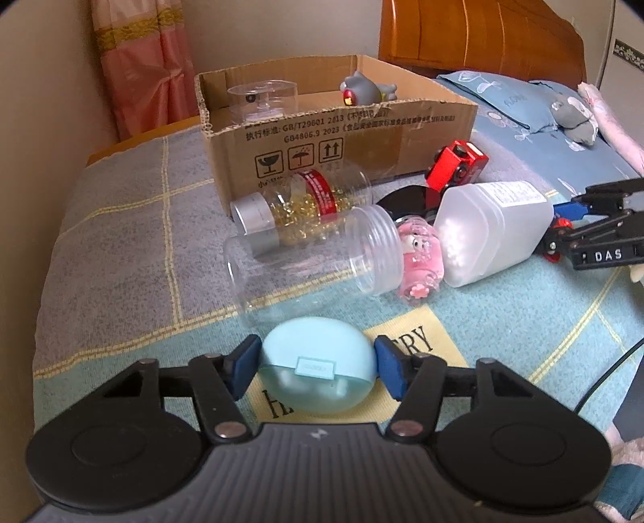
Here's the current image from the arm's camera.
(1) If the image is revealed gradually from the bottom up, which of the black disc or the grey toy appears first?
A: the black disc
B: the grey toy
Solution: A
(2) Which way should a wrist camera swing, left or right, to re-center its view from the grey toy to the white bottle near (495, 229)?
A: right
B: left
Solution: A
(3) Printed on a clear overhead transparency and flipped over, which side of the capsule bottle near (306, 205) would the white bottle near (495, 229) show up on, left or right?
A: right
B: left
Solution: B
(4) Pushing the capsule bottle near (306, 205) away from the black disc: right or left, camera view?
A: left
B: right
Solution: A
